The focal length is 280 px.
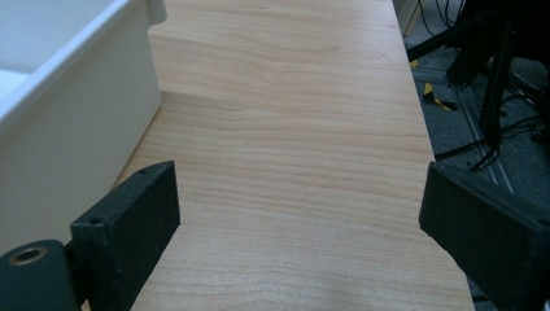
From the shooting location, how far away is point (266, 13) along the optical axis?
11.41 inches

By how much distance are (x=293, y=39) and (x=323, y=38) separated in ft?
0.094

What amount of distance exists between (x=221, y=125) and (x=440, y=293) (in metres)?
0.155

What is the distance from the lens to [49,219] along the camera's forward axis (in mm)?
112

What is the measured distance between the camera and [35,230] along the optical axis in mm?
106

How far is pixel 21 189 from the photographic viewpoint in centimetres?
9.6

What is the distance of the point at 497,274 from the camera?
66mm

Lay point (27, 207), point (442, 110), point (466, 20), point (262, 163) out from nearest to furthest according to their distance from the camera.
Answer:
point (27, 207), point (262, 163), point (466, 20), point (442, 110)

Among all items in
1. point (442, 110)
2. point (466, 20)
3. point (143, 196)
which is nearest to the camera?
point (143, 196)

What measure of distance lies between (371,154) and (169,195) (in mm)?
135

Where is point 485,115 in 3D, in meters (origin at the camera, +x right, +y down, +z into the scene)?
(0.837, -0.155, 1.108)

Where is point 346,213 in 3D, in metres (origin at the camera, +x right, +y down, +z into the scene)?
(0.040, 0.032, 0.156)

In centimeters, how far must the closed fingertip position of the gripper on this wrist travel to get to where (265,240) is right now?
5.0

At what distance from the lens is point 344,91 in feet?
0.719

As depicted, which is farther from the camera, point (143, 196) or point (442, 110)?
point (442, 110)

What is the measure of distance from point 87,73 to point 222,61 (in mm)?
133

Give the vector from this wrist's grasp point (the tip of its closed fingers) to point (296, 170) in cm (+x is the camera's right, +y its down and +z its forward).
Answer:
(0.4, 0.3, 5.9)

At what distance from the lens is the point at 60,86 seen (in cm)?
10.2

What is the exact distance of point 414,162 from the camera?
0.591 ft

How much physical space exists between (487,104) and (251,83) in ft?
4.050

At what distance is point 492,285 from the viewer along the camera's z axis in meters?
0.068

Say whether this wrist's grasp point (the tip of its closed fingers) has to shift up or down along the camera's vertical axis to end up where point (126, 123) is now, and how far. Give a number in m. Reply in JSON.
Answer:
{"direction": "up", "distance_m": 0.024}

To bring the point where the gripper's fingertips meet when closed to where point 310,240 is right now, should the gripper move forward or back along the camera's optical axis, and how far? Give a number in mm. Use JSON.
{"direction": "forward", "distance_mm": 33}

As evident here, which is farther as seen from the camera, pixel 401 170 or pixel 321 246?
pixel 401 170

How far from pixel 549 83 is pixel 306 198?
1567mm

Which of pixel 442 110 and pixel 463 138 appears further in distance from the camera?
pixel 442 110

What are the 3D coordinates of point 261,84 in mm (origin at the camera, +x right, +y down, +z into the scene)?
(-10, -55, 219)
